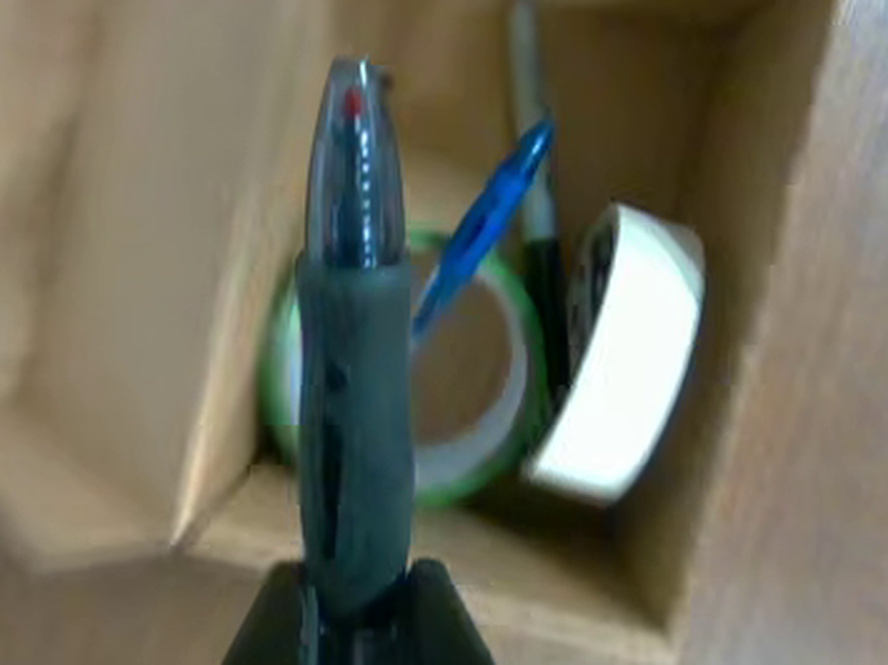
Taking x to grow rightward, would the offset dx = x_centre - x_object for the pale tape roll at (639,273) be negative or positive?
negative
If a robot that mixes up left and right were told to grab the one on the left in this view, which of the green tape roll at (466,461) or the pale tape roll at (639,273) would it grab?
the pale tape roll
